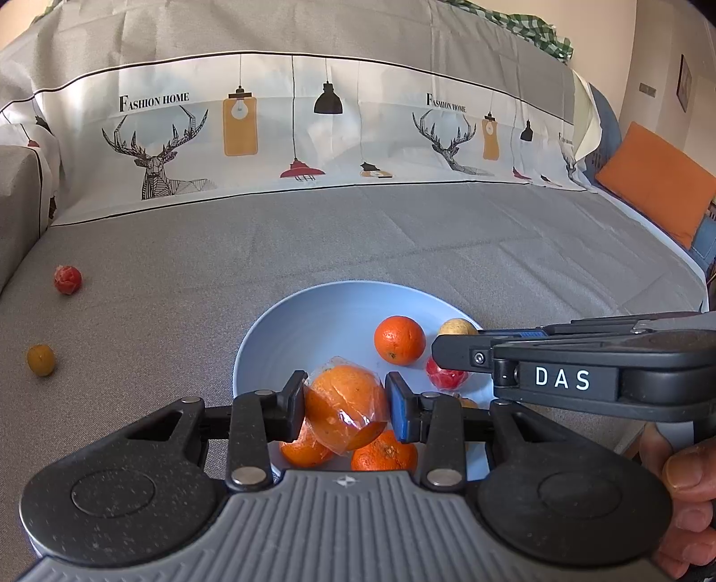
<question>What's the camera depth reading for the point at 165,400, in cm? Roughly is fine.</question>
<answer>20 cm</answer>
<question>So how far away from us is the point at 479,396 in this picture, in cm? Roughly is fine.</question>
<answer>23 cm</answer>
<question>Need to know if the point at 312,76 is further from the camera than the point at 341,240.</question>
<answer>Yes</answer>
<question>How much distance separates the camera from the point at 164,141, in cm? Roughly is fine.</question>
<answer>46 cm</answer>
